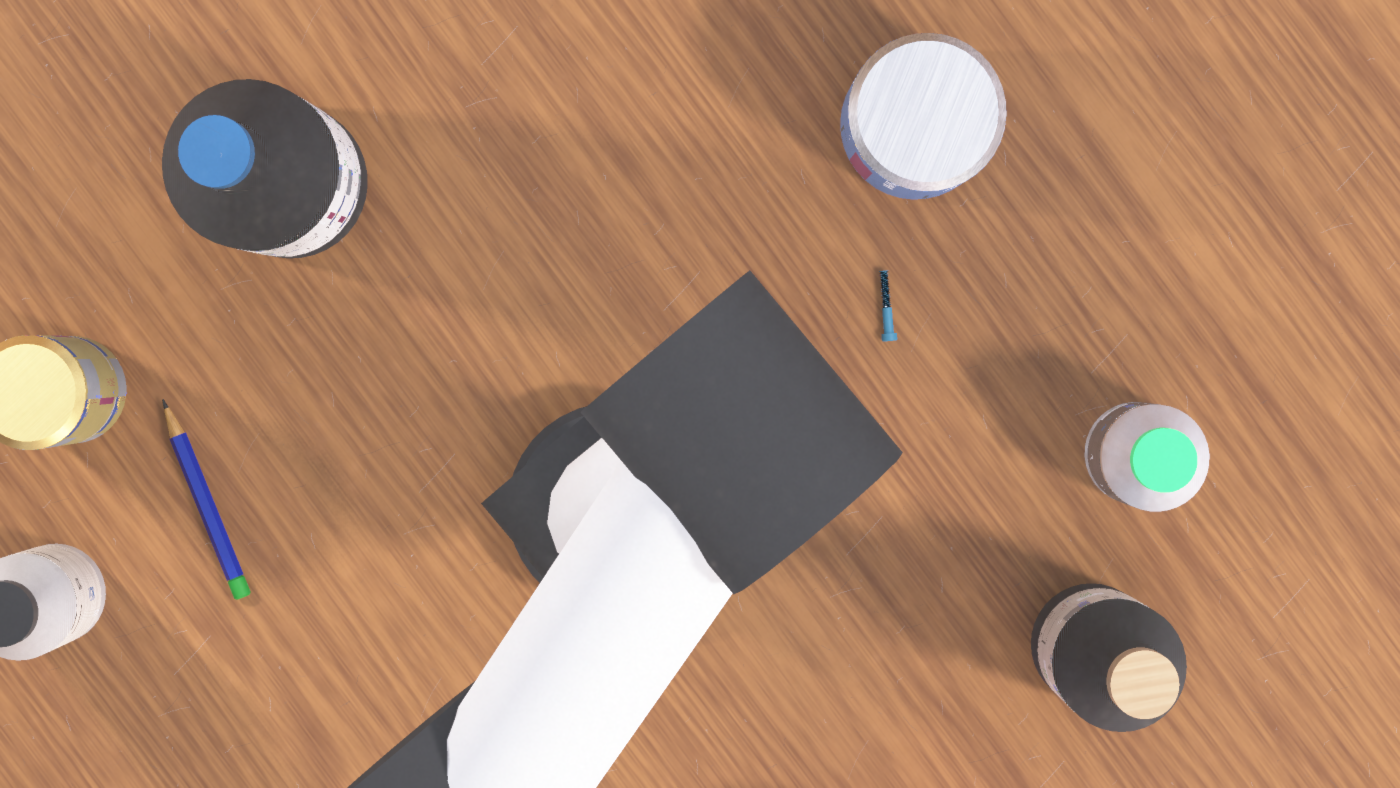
Q: Report the depth value at the surface at (643,683). Use a full sentence.
A: The range from the camera to the surface at (643,683) is 1.40 meters.
Q: So how far away from us is the bolt at (887,310) in this picture? Use a full sentence.
A: The camera is separated from the bolt at (887,310) by 1.90 meters.
Q: What distance separates the can at (923,116) from the camera? Use a full sentence.
A: The depth of the can at (923,116) is 1.80 meters.
Q: What depth does the camera see the bottle at (1109,657) at? Use a full sentence.
A: Measured from the camera, the bottle at (1109,657) is 1.71 meters away.
Q: How far would I have to move to get from the bolt at (887,310) to the bottle at (1109,657) in a straight line? Use a full sentence.
A: The direct distance between the bolt at (887,310) and the bottle at (1109,657) works out to 0.26 meters.
Q: how far away is the surface at (1310,626) from the camera in this shot
Use a full sentence.
A: The range from the camera to the surface at (1310,626) is 1.91 meters.
Q: At what distance from the camera does the surface at (1253,722) appear? Use a full sentence.
A: In camera coordinates, the surface at (1253,722) has a depth of 1.91 meters.
Q: What's the distance to the surface at (986,416) from the camera position? Use a full sentence.
A: The camera sees the surface at (986,416) at a depth of 1.91 meters.
